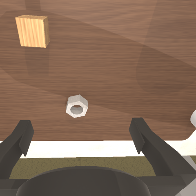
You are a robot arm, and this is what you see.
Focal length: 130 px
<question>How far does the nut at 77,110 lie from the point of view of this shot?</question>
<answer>26.2 cm</answer>
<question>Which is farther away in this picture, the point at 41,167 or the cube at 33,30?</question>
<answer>the point at 41,167</answer>
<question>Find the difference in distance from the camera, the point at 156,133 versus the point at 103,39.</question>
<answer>15.8 cm</answer>
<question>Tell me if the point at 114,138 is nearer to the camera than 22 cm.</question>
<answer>no</answer>
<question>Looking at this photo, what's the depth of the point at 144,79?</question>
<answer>24.8 cm</answer>
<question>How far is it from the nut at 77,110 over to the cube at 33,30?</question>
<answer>16.0 cm</answer>
